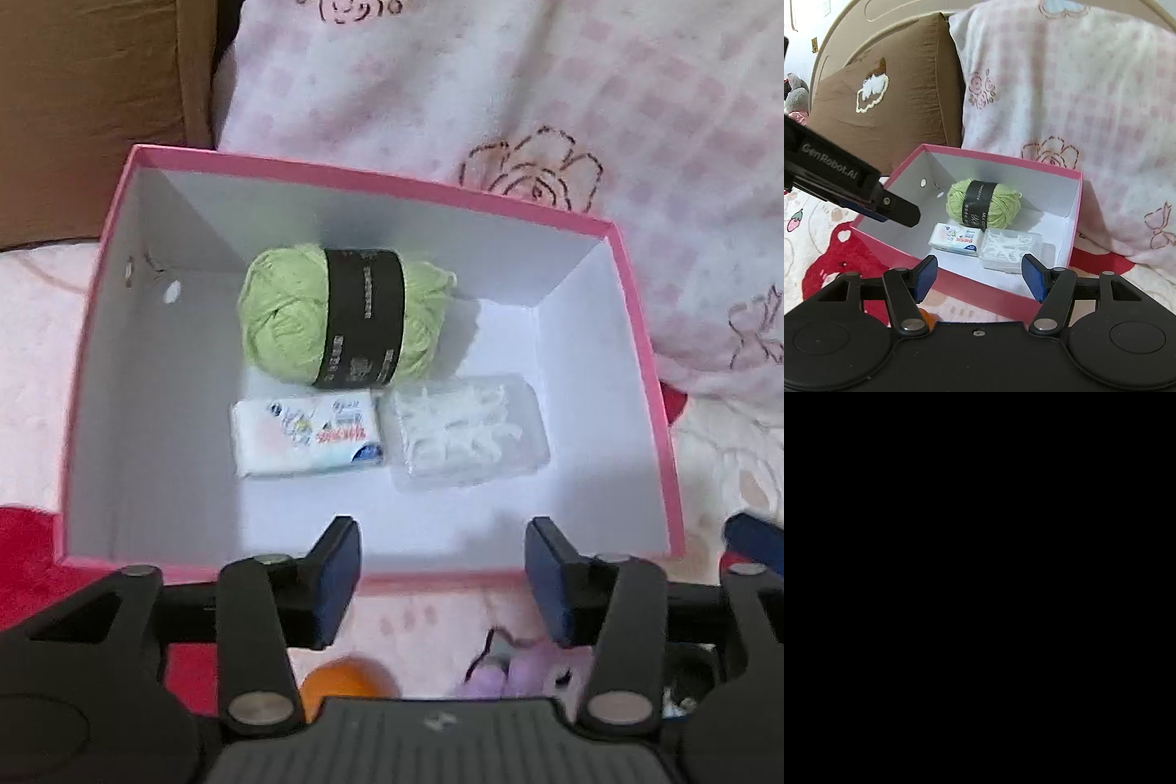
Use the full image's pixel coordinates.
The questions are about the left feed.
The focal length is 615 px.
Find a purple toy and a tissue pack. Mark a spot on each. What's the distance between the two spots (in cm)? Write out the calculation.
Purple toy: pixel (520, 674), depth ≈ 31.0 cm
Tissue pack: pixel (307, 441), depth ≈ 32.8 cm
Gap across the image ≈ 17.4 cm
Depth gap = 32.8 - 31.0 = 1.8 cm
Total distance = √(gap across the image² + depth gap²) = √(17.4² + 1.8²) = 17.5 cm
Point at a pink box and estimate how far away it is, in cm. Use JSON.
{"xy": [643, 342], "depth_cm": 32.8}
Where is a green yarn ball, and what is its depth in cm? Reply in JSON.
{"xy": [299, 314], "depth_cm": 30.8}
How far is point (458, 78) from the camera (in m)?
0.30
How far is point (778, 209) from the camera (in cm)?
36.0
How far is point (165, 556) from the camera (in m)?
0.29
